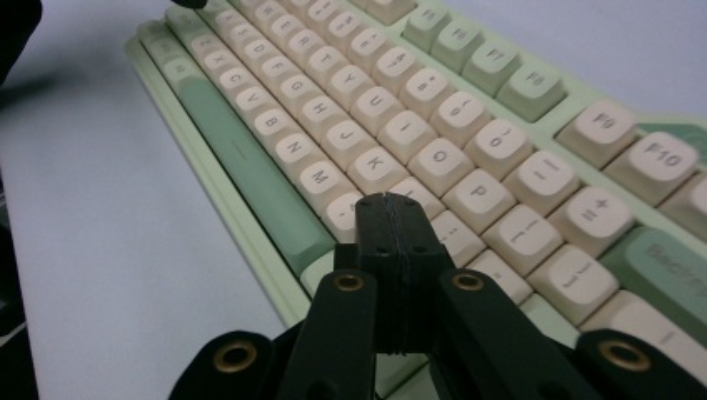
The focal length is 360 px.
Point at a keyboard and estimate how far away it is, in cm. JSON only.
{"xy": [332, 102], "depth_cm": 15.4}
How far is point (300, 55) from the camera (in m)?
0.17
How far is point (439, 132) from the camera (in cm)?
13.9
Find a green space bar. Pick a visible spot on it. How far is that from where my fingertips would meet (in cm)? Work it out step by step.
Where the fingertips would meet: pixel (381, 220), depth ≈ 11.2 cm
Green space bar: pixel (300, 237), depth ≈ 12.6 cm
Ahead = object depth − fingertip depth = 12.6 − 11.2 = 1.4 cm
Right of the fingertips ≈ -2.7 cm
Down from the fingertips ≈ 0.7 cm
Straight-line distance = √(ahead² + right² + down²) = √(1.4² + (-2.7)² + 0.7²) = 3.1 cm
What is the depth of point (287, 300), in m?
0.12
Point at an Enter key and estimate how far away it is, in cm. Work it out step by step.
Pixel: (659, 269)
Opposite edges: (652, 303), (691, 251)
Span in pixels = √((691 − 652)² + (303 − 251)²) = 65 px
Actual span ≈ 1.8 cm
Distance = focal length × actual span / span in pixels = 360 × 1.8 / 65 = 10.0 cm
